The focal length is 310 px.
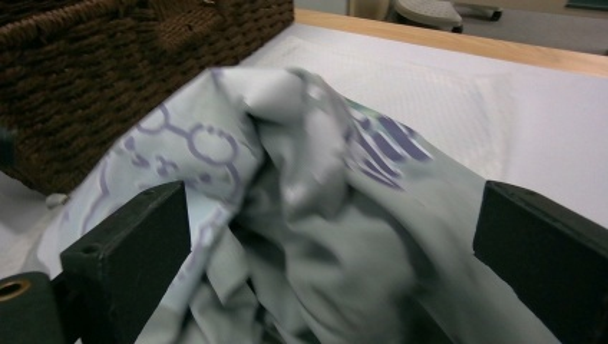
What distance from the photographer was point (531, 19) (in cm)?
158.5

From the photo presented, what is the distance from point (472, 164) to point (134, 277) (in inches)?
9.57

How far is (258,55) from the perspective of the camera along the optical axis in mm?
385

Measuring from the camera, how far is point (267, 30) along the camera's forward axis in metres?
0.397

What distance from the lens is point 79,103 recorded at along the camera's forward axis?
0.777 ft

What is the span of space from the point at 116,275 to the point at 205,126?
67mm

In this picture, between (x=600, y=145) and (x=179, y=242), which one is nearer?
(x=179, y=242)

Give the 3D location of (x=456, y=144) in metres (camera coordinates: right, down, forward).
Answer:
(0.127, -0.023, 0.257)

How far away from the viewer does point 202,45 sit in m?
0.318

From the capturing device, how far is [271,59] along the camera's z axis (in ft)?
1.232

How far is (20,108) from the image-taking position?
205 millimetres

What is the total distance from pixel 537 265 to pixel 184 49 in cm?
31.8

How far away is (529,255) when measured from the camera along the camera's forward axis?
0.235 ft

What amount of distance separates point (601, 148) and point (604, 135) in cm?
1.9

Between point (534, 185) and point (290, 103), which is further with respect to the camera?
point (534, 185)

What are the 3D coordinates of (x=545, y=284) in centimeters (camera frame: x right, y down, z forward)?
(5.3, 2.5, 6.8)

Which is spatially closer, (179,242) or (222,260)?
(179,242)

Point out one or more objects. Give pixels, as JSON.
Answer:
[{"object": "cloth", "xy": [309, 201]}]
